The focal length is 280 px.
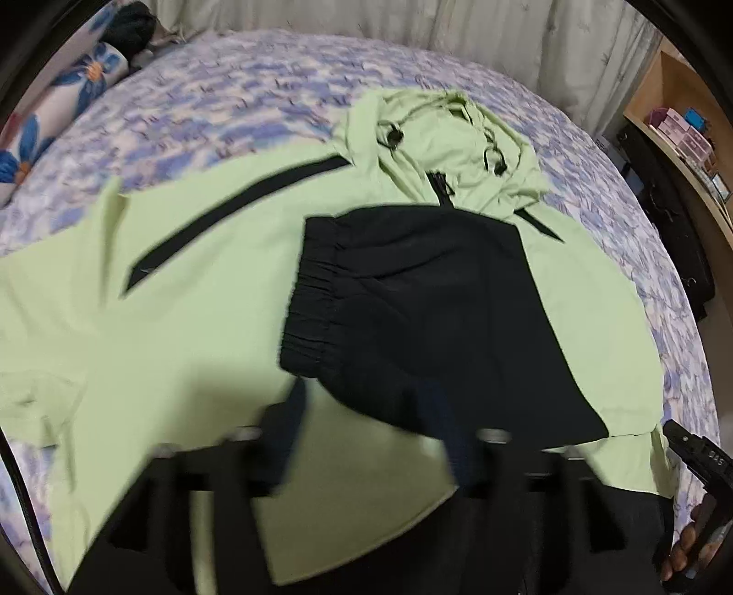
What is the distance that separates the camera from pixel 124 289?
13.3cm

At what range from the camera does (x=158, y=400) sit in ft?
0.366

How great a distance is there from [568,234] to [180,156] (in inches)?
17.84

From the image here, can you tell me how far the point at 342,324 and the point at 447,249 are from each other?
0.098m

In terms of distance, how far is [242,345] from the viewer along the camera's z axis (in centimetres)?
13.9

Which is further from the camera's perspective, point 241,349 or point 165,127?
point 165,127

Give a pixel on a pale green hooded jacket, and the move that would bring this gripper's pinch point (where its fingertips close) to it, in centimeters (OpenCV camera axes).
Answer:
[193, 293], offset (-10.1, -4.5, 1.4)

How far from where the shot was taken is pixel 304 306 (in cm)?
15.4

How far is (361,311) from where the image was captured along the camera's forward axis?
0.158 m

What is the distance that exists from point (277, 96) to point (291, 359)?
37.7 cm

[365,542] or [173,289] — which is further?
[173,289]

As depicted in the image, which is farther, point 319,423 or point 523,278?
point 523,278

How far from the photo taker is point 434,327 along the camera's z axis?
0.161 m

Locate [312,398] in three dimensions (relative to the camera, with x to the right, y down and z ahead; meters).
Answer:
(-0.026, 0.044, 0.136)

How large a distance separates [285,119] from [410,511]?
1.258ft

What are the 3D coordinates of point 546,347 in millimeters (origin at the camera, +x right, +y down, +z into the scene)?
(135, 28, 178)

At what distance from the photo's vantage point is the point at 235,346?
13.8 centimetres

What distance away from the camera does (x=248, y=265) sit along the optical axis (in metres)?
0.162
